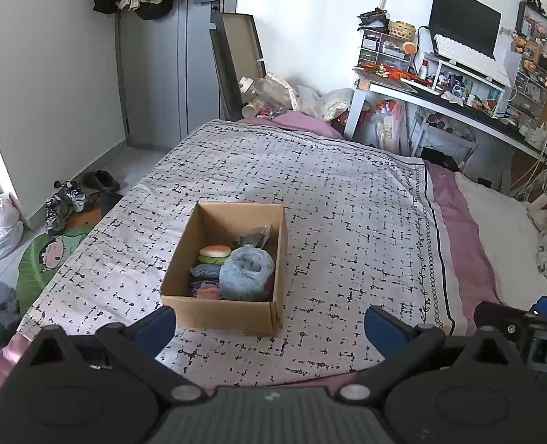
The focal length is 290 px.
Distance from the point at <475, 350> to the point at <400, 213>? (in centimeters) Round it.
64 cm.

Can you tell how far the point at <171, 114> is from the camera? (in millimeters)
1582 mm.

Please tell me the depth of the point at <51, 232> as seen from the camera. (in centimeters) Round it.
108 cm.

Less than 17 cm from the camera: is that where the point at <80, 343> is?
Yes.

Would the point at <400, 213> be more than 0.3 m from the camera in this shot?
Yes.

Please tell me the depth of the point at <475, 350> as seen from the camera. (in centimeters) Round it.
7 cm.

